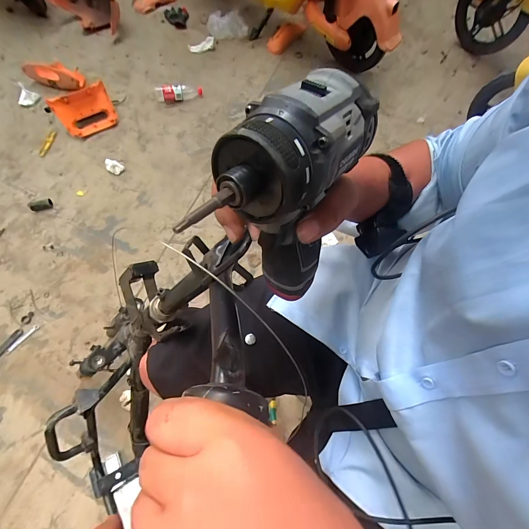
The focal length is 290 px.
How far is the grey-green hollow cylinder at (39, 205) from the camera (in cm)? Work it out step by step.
Opposite edges: (28, 207), (53, 203)
Real span: about 9.7 cm
Span in the image = sqrt((53 - 28)^2 + (207 - 203)^2) = 25 px
Distance = focal length * real span / span in the image = 290 * 9.7 / 25 = 112.5 cm
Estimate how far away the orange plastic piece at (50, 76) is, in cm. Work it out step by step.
Opposite edges: (22, 66), (85, 85)
Real span: about 30.8 cm
Span in the image = sqrt((85 - 22)^2 + (85 - 66)^2) = 66 px
Distance = focal length * real span / span in the image = 290 * 30.8 / 66 = 135.3 cm
